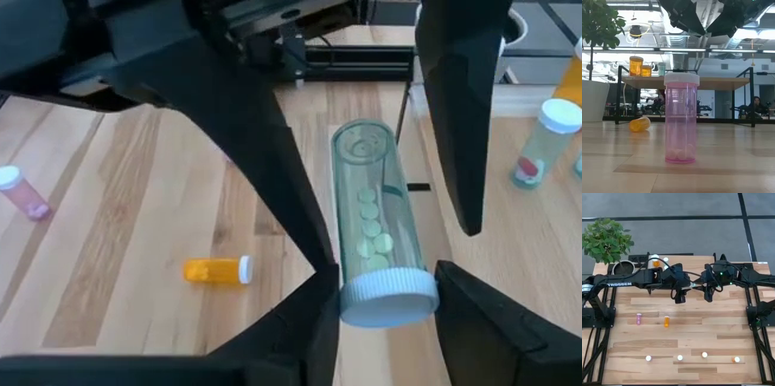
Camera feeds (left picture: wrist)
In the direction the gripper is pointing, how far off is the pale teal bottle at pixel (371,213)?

0.012 m

